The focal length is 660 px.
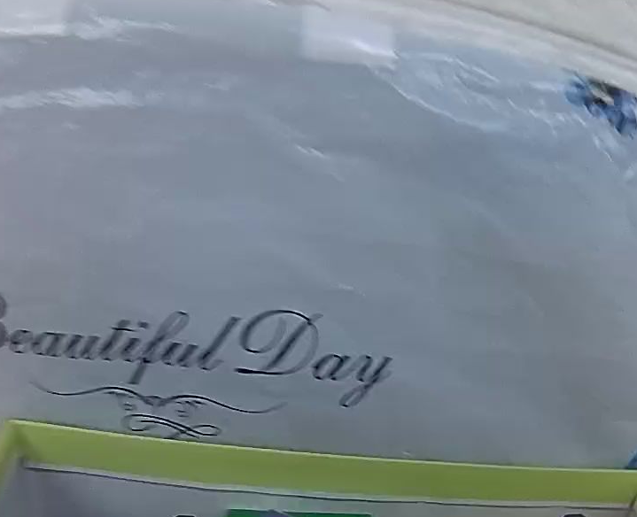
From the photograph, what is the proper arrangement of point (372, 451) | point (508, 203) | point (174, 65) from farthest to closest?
point (372, 451)
point (508, 203)
point (174, 65)

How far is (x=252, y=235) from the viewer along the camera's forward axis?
0.728ft

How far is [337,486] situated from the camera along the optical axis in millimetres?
246

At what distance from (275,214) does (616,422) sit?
16.8 centimetres

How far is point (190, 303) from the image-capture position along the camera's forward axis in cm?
22.7

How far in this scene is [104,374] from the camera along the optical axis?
0.235 meters

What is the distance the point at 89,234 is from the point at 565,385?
0.190 m

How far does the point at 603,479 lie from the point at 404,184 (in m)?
0.157

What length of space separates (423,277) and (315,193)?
0.049 metres

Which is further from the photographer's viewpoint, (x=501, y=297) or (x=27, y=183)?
(x=501, y=297)

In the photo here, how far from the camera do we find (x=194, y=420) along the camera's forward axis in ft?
0.795

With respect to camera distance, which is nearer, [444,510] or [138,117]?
[138,117]

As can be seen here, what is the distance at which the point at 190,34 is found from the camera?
202mm

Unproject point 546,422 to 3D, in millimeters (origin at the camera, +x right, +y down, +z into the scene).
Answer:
(93, 66, 253)

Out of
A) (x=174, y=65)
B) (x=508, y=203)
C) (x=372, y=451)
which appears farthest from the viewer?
(x=372, y=451)

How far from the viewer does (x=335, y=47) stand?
20.6 centimetres

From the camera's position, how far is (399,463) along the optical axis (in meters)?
0.245

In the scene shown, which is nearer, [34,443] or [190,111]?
[190,111]

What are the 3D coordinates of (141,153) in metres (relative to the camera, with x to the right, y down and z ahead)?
(-0.058, -0.036, 0.211)

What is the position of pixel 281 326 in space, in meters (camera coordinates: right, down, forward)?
(-0.013, 0.024, 0.233)

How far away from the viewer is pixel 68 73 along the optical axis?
20.1cm

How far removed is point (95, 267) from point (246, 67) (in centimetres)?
8.5

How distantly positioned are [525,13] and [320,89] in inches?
3.36
